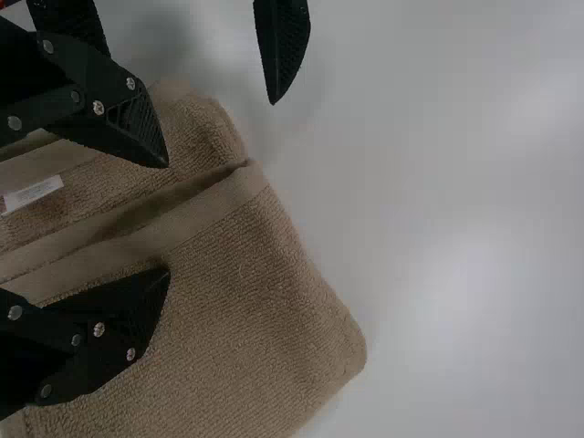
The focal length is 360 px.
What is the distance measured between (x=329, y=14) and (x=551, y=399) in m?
0.413

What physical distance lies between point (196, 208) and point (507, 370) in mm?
303

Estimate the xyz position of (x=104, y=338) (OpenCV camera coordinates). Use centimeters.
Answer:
(-7.6, 4.9, 14.2)

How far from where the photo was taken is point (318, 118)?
306 mm

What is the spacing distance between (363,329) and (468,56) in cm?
32.7

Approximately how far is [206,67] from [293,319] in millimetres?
201

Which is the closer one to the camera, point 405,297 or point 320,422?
point 320,422

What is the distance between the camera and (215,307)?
252mm

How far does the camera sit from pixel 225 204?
0.842 feet

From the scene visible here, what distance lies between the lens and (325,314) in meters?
0.265

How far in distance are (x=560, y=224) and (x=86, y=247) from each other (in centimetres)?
46.0

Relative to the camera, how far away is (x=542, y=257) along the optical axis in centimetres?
37.0

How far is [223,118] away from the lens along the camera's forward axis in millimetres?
268

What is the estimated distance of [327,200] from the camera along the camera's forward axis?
291 mm

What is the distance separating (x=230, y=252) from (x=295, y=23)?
0.159 metres

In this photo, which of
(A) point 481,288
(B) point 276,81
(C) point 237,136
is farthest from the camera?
(A) point 481,288

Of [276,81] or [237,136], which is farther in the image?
[237,136]

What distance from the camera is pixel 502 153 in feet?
1.260

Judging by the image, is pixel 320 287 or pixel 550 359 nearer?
pixel 320 287

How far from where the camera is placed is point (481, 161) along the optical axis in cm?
37.0

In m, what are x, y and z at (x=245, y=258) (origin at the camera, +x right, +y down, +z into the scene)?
(-0.036, 0.030, 0.257)

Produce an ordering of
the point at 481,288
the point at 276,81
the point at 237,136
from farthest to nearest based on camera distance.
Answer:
the point at 481,288 → the point at 237,136 → the point at 276,81

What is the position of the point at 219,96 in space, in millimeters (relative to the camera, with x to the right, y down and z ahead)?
(-59, -93, 275)
